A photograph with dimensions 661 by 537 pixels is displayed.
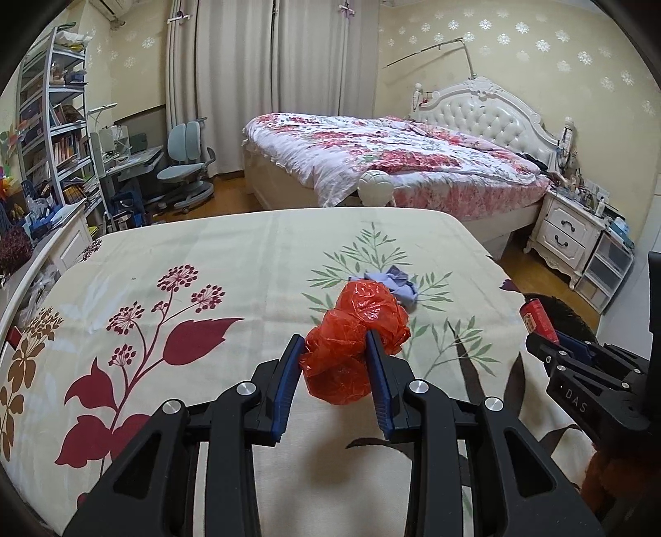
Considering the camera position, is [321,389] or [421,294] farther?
[421,294]

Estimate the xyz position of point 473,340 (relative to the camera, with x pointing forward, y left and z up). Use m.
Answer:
(0.219, -0.140, -0.062)

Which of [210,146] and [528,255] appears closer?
[528,255]

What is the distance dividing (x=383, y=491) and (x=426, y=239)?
1.090ft

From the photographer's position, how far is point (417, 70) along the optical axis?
7.258 ft

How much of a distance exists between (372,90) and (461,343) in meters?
3.537

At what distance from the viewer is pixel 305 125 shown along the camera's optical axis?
1.527m

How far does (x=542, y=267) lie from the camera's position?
1.449 metres

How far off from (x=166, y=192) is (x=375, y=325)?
2802 mm

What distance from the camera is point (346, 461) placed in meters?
0.137

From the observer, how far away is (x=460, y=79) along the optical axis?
5.975 feet

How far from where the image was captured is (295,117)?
177.3cm

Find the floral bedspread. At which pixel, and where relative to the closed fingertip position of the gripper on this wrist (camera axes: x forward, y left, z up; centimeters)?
[231, 264], offset (17.0, 12.6, 5.1)

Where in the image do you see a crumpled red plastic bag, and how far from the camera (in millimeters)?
[355, 330], 113 millimeters

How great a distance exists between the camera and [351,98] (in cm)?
261.2

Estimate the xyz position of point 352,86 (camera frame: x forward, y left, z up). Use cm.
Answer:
(251.1, -25.4, 238.5)

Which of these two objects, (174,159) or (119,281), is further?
(174,159)

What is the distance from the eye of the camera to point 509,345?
21.3 centimetres

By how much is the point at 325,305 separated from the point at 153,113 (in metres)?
2.946
